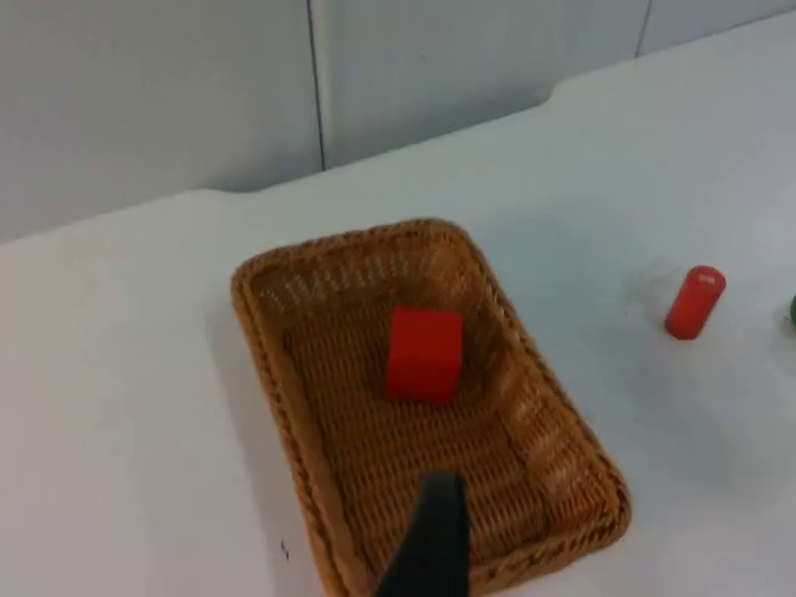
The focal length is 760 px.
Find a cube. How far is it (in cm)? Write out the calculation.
Position in the image: (423, 353)
Opposite edges: (420, 402), (430, 309)
Size in the image = sqrt((430 - 420)^2 + (402 - 309)^2) = 94 px
Real size ≈ 6.6 cm
Distance from the camera = focal length * real size / size in the image = 760 * 6.6 / 94 = 53.4 cm
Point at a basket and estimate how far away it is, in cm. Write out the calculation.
Position in the image: (299, 411)
Opposite edges: (284, 453), (549, 369)
Size in the image = sqrt((549 - 284)^2 + (453 - 369)^2) = 278 px
Real size ≈ 18.6 cm
Distance from the camera = focal length * real size / size in the image = 760 * 18.6 / 278 = 50.8 cm
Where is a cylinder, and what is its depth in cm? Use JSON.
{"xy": [693, 304], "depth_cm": 58.5}
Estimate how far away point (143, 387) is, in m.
0.572
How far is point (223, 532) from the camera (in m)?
0.498
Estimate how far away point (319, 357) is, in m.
0.581
